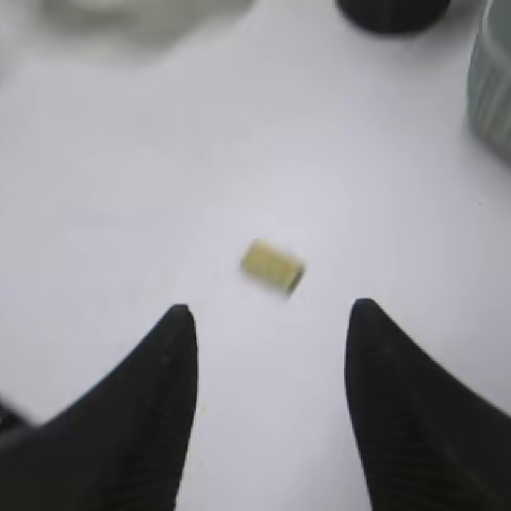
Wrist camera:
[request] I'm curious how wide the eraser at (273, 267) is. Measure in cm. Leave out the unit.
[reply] 2.2
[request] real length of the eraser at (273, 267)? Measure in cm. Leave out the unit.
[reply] 3.7
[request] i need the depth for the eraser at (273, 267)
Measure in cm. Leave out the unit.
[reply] 30.8
